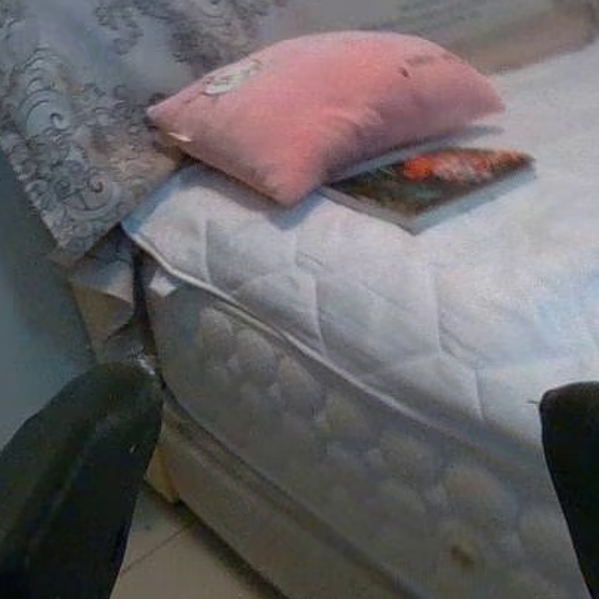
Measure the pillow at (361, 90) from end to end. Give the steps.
Actual size ≈ 34.2 cm
Opposite edges: (199, 160), (450, 52)
Size in the image = √((450 - 199)² + (160 - 52)²) = 273 px
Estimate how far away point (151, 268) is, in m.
0.77
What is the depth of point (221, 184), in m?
0.74
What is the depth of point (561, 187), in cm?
64.1
